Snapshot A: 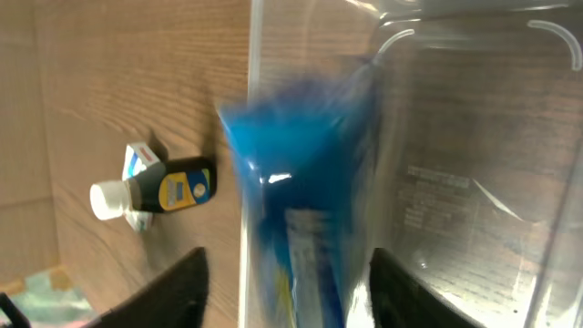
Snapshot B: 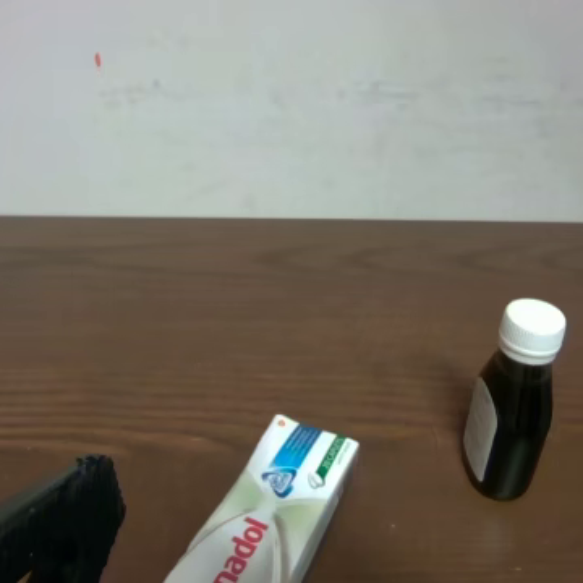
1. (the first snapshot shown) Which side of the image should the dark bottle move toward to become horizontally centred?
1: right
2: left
1
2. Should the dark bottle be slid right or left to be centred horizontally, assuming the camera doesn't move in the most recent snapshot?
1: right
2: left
2
